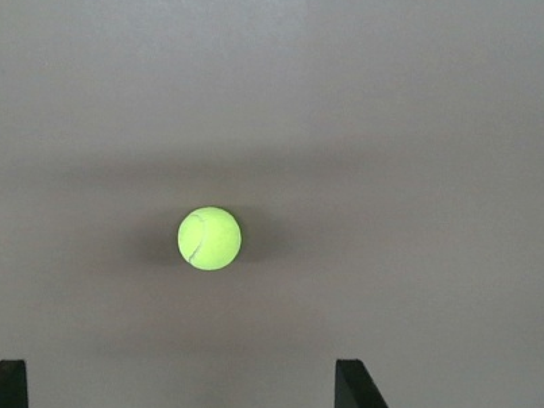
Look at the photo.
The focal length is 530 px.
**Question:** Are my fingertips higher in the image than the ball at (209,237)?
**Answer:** No.

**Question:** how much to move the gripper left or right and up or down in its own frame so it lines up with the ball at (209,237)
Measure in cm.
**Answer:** Go 0.4 centimeters to the right and 3.1 centimeters down.

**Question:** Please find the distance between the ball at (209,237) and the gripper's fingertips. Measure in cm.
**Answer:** I estimate 34.5 centimeters.

